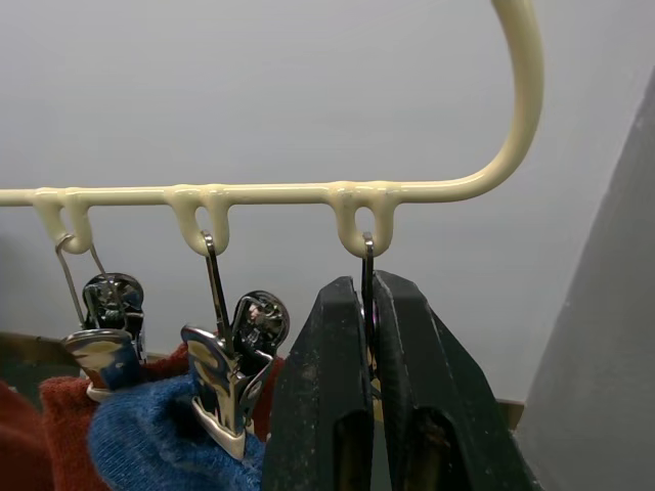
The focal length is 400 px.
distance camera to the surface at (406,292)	86 millimeters
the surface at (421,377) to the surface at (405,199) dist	48 millimeters
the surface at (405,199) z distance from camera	99 millimeters
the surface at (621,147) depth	702 millimeters
